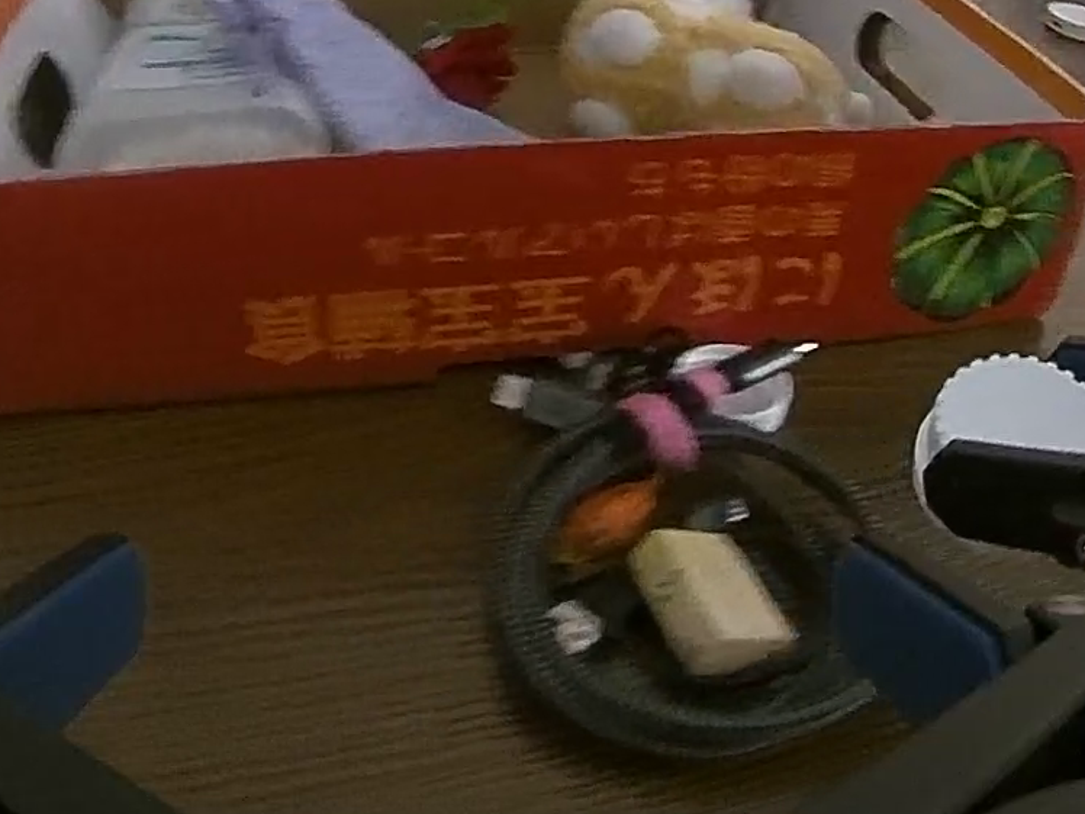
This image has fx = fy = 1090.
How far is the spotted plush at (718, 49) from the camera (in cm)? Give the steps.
Real size ≈ 9.1 cm
Edges: (558, 56), (816, 45)
Size in the image = sqrt((816 - 558)^2 + (56 - 45)^2) = 258 px
Depth = focal length * real size / size in the image = 1090 * 9.1 / 258 = 38.4 cm
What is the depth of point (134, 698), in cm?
20.4
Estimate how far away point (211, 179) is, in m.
0.239
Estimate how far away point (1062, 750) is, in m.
0.074
